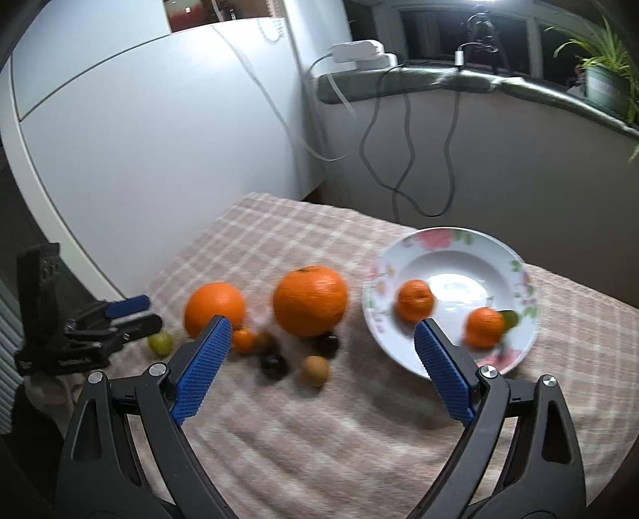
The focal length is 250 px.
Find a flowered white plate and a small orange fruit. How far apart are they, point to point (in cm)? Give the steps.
Flowered white plate: at (467, 267), depth ≈ 24.0 cm
Small orange fruit: at (415, 300), depth ≈ 20.1 cm
Difference across the image ≈ 8.3 cm
Depth difference = 24.0 − 20.1 = 3.9 cm
Total distance = √(difference across the image² + depth difference²) = √(8.3² + 3.9²) = 9.2 cm
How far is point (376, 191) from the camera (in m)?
0.64
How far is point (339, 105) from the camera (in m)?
0.53
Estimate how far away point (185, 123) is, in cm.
36.3
